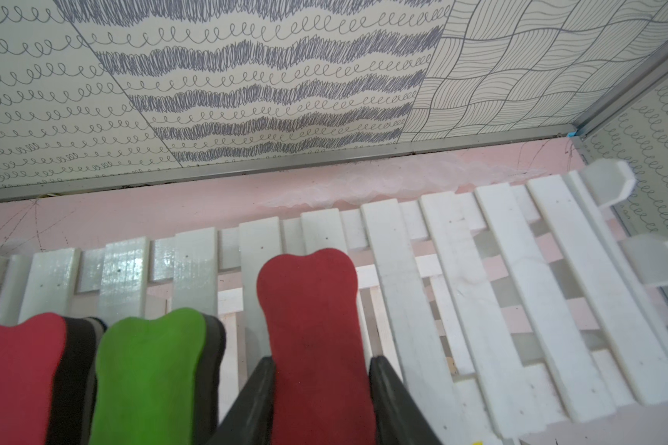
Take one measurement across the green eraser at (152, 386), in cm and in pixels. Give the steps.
Actual size ~ 3.9 cm
Opposite edges: (95, 380), (217, 393)
Apparent size = sqrt((217 - 95)**2 + (393 - 380)**2) = 123 px
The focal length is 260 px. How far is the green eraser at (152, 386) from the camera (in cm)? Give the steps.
Distance = focal length * actual size / apparent size = 260 * 3.9 / 123 = 8.2 cm
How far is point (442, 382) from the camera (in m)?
0.105
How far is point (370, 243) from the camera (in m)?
0.126
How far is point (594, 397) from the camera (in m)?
0.104
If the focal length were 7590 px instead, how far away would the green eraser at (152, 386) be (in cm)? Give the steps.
Distance = focal length * actual size / apparent size = 7590 * 3.9 / 123 = 240.7 cm
